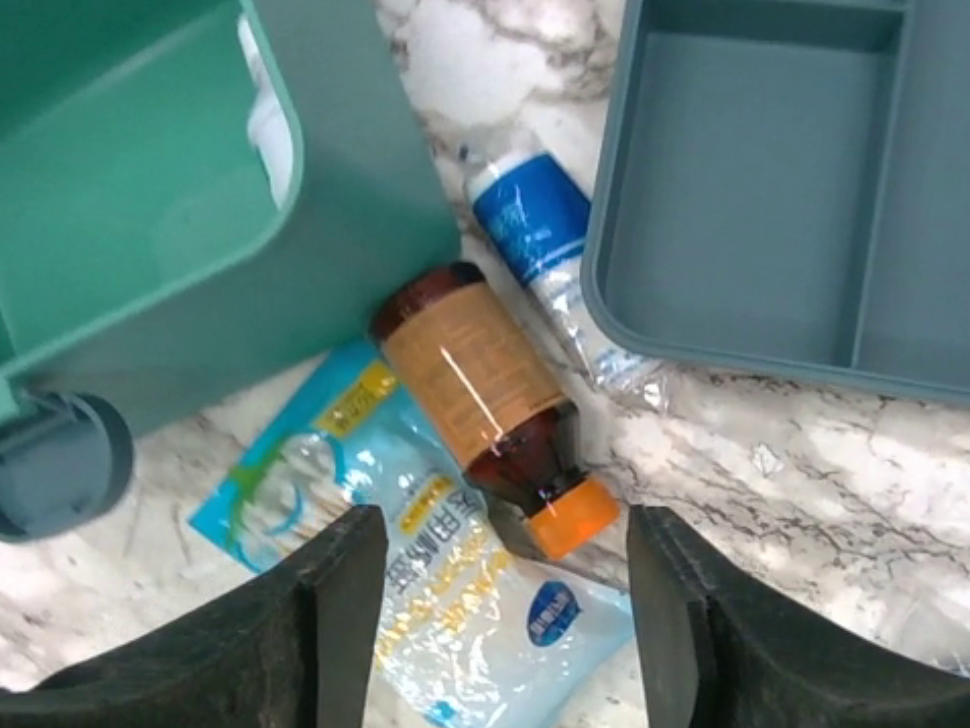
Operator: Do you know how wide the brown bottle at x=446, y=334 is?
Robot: 0.039 m
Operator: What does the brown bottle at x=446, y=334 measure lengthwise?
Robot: 0.097 m
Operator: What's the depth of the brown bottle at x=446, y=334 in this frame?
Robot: 0.251 m
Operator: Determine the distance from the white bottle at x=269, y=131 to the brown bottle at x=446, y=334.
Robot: 0.091 m
